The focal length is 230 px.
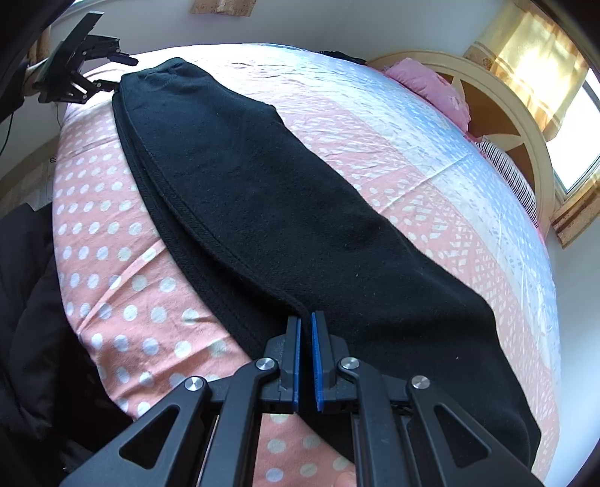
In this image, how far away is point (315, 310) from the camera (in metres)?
0.120

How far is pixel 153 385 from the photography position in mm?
84

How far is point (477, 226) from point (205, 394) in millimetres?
419

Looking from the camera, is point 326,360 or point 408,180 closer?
point 326,360

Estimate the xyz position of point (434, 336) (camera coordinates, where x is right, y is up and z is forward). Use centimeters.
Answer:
(9.6, -5.9, 14.3)

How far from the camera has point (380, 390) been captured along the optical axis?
0.207 feet

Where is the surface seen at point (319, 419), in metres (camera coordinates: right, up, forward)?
(0.009, -0.088, 0.103)

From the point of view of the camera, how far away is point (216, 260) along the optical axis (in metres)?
0.129

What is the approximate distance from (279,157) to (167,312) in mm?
143

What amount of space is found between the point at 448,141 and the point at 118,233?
83.9cm

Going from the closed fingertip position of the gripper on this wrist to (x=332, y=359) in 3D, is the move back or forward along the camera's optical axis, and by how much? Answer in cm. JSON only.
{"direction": "back", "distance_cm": 4.8}

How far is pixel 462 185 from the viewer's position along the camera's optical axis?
37.3cm

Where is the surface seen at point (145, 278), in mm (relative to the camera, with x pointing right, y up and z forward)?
(-91, -12, 110)

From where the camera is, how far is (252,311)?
12.3 centimetres

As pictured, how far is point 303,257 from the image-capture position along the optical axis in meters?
0.146

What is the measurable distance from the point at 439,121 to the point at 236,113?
36.48 inches

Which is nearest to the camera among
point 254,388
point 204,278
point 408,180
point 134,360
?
point 254,388

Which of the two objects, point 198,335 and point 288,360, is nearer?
point 288,360

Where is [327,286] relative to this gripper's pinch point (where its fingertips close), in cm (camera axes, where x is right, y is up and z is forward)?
(1.3, 1.8, 1.1)

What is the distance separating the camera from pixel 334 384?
7.0 cm

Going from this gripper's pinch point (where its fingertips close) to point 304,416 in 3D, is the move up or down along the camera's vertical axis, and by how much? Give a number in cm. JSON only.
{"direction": "down", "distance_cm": 4.8}

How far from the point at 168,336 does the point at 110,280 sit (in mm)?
52

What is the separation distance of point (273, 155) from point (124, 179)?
0.414ft

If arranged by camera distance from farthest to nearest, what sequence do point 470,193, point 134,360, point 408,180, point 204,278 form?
point 470,193 → point 408,180 → point 204,278 → point 134,360

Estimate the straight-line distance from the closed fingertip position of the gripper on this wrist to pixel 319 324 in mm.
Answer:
24

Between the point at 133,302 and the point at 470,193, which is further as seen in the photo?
the point at 470,193

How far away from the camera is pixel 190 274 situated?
12.1 cm
